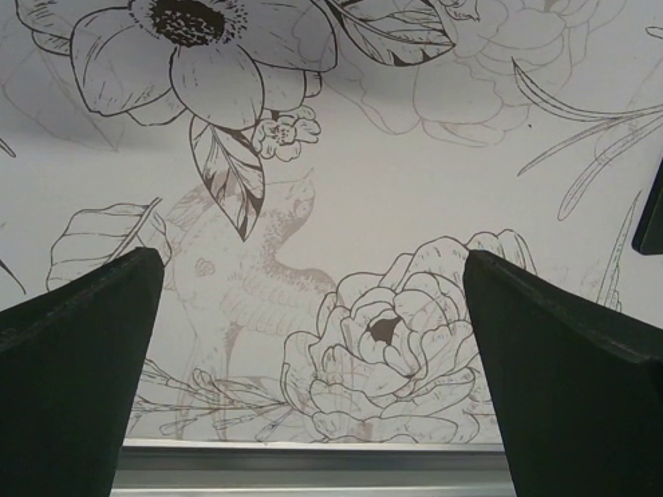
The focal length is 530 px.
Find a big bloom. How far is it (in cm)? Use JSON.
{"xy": [165, 36], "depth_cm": 16.9}
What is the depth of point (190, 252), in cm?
20.4
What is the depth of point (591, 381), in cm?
8.1
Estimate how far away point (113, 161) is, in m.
0.18
